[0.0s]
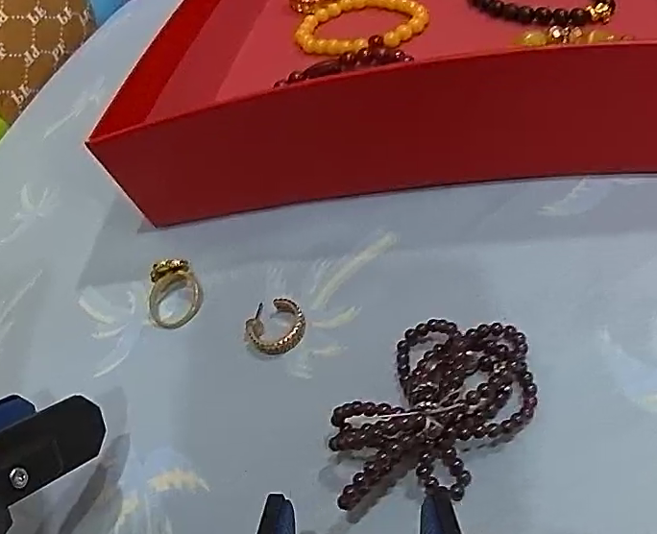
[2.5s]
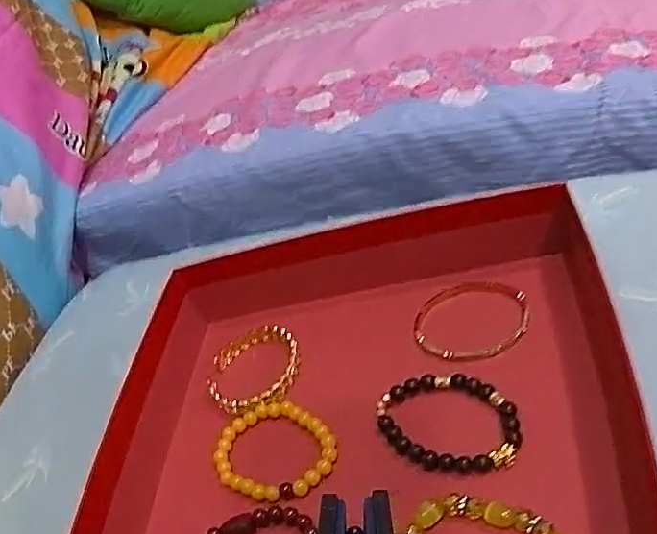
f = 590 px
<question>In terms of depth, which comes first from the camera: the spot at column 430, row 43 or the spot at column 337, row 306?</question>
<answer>spot at column 337, row 306</answer>
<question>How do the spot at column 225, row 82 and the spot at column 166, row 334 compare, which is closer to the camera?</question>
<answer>spot at column 166, row 334</answer>
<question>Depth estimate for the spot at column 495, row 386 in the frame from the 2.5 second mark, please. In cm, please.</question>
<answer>27.3</answer>
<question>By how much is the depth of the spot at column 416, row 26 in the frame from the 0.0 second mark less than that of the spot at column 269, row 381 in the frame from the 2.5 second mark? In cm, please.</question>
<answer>7.0</answer>
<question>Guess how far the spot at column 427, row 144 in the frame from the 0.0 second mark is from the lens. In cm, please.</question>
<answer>18.0</answer>
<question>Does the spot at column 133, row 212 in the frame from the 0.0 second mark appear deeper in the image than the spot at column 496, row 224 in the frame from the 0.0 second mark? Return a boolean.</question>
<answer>True</answer>
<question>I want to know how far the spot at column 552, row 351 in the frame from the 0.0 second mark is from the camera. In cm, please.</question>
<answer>14.7</answer>
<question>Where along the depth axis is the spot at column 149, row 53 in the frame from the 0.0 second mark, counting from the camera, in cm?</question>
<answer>23.6</answer>
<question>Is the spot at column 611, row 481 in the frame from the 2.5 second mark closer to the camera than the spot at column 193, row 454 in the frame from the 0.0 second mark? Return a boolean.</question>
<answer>False</answer>
